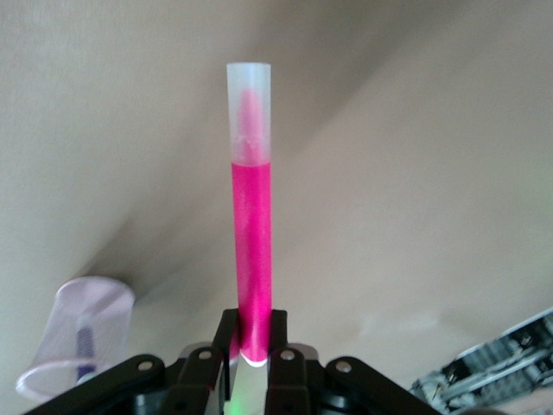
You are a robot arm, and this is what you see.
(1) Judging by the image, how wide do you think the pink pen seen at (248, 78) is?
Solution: 1.4 cm
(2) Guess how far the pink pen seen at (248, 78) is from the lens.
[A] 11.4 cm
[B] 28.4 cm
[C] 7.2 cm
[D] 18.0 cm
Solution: [A]
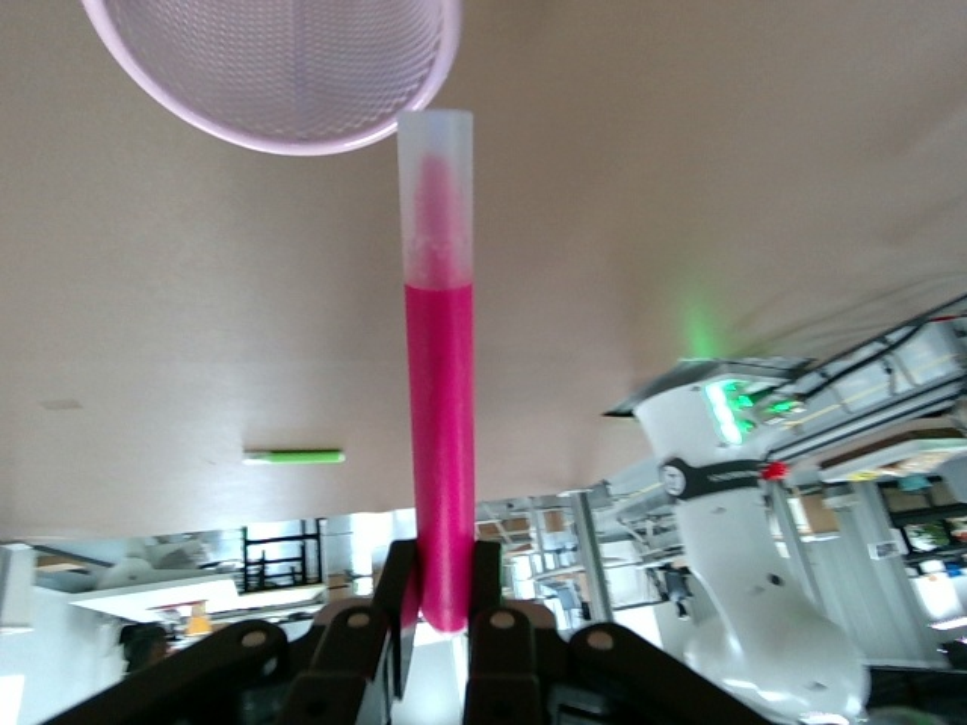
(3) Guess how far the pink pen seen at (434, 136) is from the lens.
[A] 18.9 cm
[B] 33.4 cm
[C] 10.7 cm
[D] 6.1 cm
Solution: [C]
